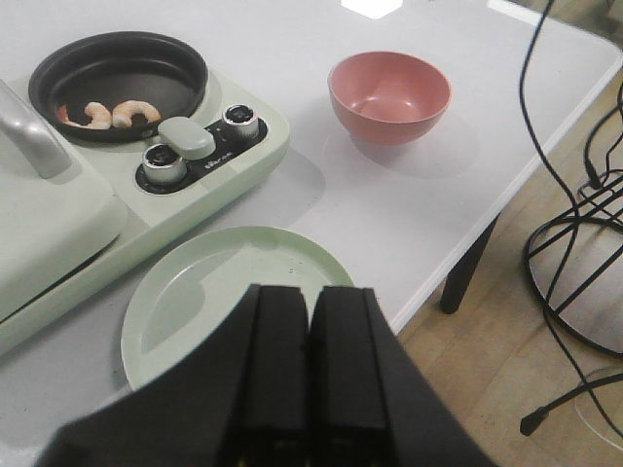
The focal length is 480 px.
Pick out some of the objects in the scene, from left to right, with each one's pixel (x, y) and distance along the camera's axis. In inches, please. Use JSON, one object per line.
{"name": "white electric stove", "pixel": [77, 215], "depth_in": 12.9}
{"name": "shrimp", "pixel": [100, 117], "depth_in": 17.9}
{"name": "black frying pan", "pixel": [111, 69], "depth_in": 20.6}
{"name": "shrimp", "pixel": [123, 113], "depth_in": 18.0}
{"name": "light green plate", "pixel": [195, 286], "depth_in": 16.0}
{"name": "pink bowl", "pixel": [382, 97], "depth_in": 22.7}

